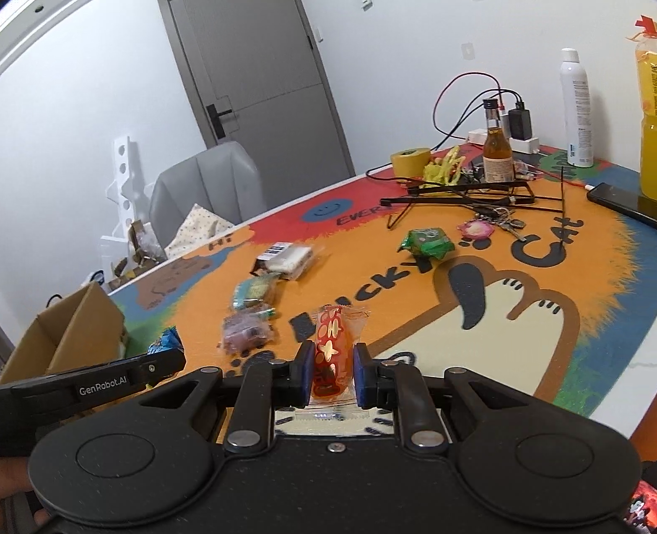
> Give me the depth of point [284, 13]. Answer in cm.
153.8cm
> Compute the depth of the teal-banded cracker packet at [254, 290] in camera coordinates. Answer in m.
0.356m
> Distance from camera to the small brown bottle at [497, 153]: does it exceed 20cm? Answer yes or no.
yes
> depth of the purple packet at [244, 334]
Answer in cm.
29.2cm
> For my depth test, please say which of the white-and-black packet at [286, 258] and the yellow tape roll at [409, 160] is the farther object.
the yellow tape roll
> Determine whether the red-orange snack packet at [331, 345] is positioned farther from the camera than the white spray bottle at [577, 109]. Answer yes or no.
no
